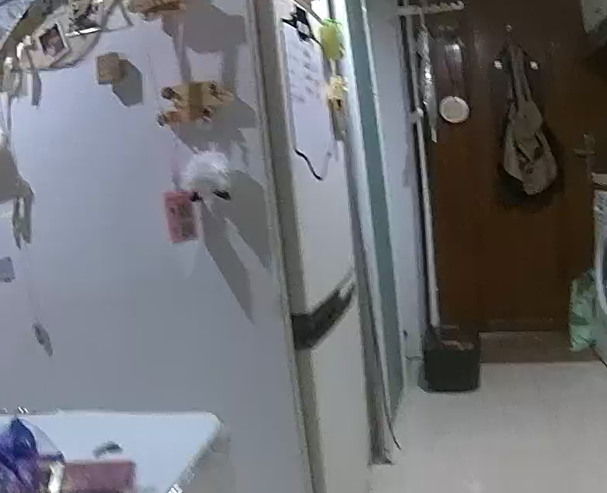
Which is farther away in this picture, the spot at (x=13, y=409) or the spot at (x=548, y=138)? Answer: The spot at (x=548, y=138).
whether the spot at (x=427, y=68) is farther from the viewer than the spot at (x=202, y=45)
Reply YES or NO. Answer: YES.
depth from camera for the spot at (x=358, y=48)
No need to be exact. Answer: About 2.0 m.
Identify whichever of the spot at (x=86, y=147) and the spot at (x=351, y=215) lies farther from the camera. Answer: The spot at (x=351, y=215).
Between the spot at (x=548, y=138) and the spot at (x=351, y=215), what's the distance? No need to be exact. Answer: About 1.8 m.
